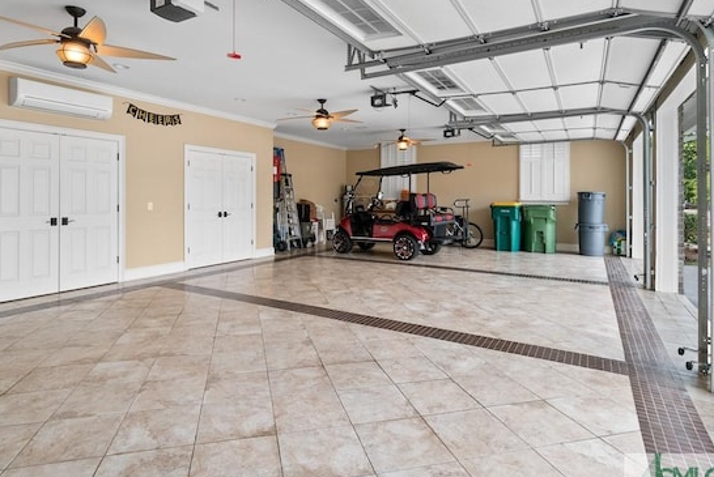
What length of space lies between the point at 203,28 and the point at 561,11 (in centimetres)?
320

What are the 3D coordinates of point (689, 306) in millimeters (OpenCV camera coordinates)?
(3897, 793, 5270)

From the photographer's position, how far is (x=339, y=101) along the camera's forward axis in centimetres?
731

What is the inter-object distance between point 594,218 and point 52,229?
33.1ft

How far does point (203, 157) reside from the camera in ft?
25.9

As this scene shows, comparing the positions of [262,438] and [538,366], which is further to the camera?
[538,366]

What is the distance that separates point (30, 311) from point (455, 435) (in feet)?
16.3

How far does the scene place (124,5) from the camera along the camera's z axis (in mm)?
3717

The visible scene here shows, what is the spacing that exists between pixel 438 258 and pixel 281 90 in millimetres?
4786

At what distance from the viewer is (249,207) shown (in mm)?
8953

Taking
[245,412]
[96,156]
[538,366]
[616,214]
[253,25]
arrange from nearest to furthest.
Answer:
[245,412] → [538,366] → [253,25] → [96,156] → [616,214]

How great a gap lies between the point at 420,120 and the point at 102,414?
25.8 ft

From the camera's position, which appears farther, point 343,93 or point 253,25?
point 343,93

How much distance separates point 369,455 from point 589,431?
1.22 meters

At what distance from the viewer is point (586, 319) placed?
15.3 ft

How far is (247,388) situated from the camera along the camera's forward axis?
2910mm

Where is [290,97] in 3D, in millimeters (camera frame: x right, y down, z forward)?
(-1086, -2314, 7022)

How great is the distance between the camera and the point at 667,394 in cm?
293

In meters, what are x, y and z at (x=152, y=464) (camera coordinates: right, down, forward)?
(-0.98, 1.08, 2.06)

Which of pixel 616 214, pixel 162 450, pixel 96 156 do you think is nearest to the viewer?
pixel 162 450

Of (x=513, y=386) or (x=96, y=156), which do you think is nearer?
(x=513, y=386)

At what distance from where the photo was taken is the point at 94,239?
20.5 feet

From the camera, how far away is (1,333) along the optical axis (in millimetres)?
4044
